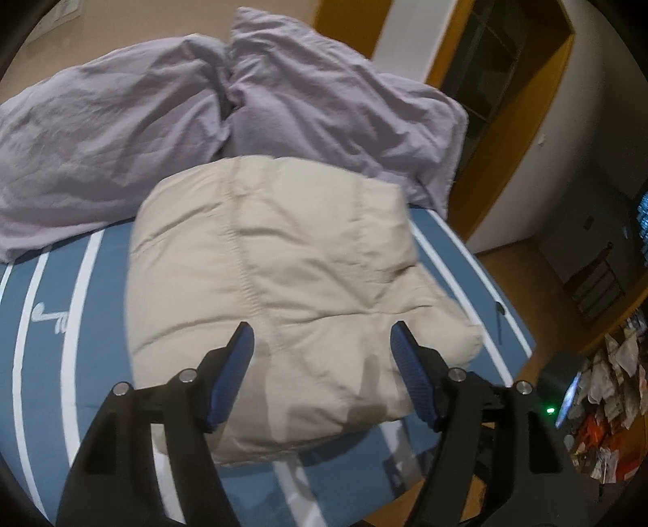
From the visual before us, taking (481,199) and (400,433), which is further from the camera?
(481,199)

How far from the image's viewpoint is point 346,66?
1.142 feet

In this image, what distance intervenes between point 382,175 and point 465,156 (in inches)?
52.17

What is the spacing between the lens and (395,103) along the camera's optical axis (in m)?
0.44

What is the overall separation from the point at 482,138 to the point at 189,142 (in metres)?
1.67

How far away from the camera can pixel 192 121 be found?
1.081 feet

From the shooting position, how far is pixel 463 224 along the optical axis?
1.57 meters

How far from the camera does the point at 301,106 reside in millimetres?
370

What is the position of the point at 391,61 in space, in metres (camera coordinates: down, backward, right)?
(-0.520, -0.456, 0.174)

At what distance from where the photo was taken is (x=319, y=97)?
0.37m

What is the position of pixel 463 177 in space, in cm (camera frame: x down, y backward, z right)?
(-62.0, -147.1, 99.2)

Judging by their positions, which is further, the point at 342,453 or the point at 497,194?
the point at 497,194

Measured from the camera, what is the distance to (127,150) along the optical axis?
0.885ft

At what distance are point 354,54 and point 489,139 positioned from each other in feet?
4.43

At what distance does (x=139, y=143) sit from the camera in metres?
0.28

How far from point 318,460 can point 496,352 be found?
36.5 cm

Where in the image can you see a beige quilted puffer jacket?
[280, 280]

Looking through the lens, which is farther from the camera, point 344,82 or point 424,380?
point 344,82
